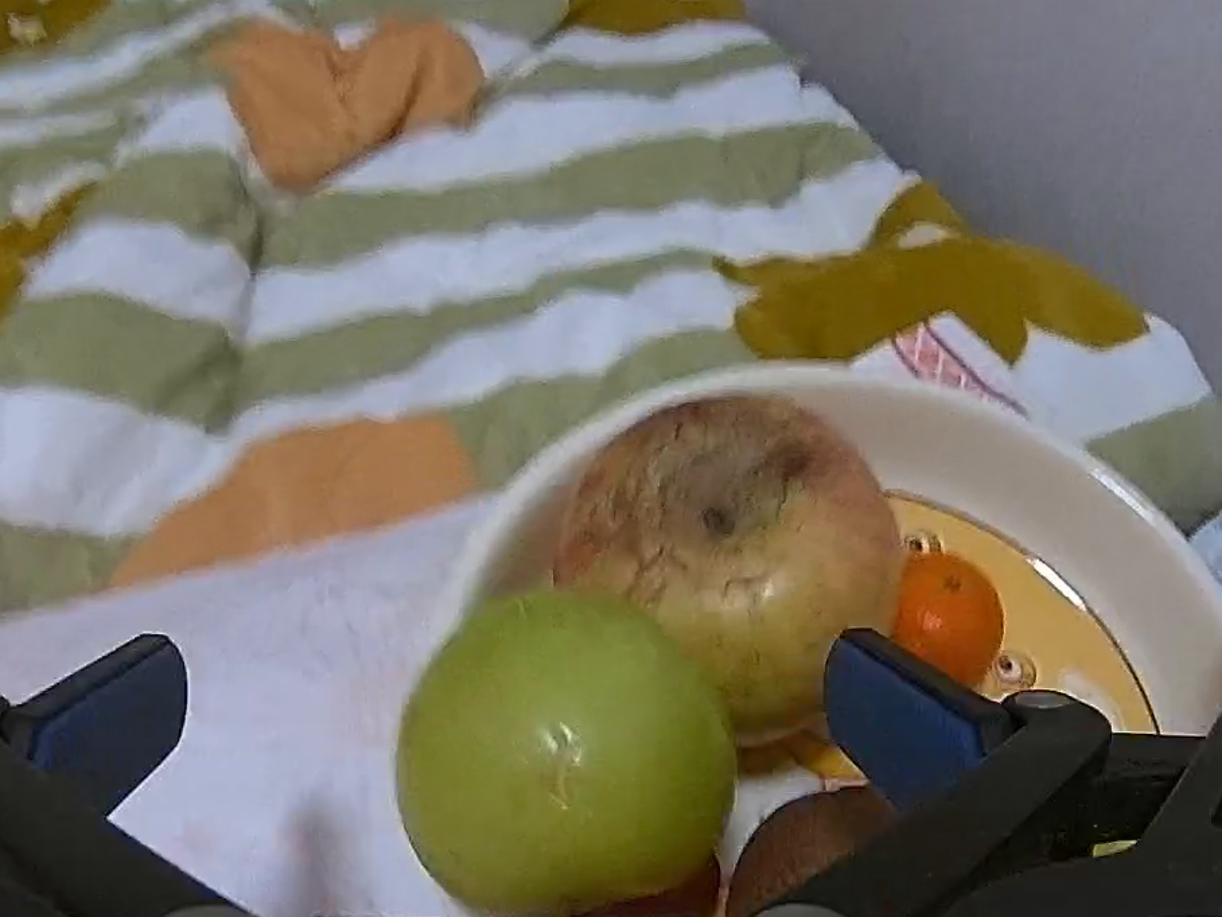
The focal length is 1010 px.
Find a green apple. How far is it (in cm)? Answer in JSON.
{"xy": [568, 750], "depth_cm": 14.1}
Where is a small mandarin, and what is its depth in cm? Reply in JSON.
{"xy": [948, 622], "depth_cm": 20.3}
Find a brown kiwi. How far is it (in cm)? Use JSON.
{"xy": [804, 844], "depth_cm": 16.1}
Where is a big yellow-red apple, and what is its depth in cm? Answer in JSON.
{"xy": [730, 541], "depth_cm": 18.0}
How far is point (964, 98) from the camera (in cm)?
82.3
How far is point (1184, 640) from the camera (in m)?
0.207
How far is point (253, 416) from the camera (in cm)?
53.6
